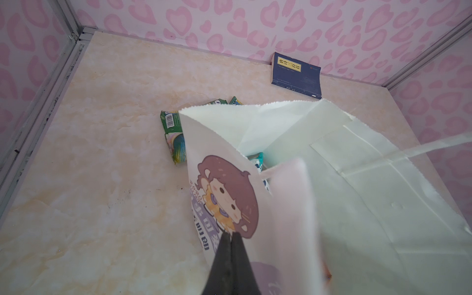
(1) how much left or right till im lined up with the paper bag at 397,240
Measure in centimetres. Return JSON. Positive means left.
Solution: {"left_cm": -16.0}
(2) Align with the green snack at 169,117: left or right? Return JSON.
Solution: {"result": "left"}
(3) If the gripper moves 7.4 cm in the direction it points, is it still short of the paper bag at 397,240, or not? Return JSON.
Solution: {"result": false}
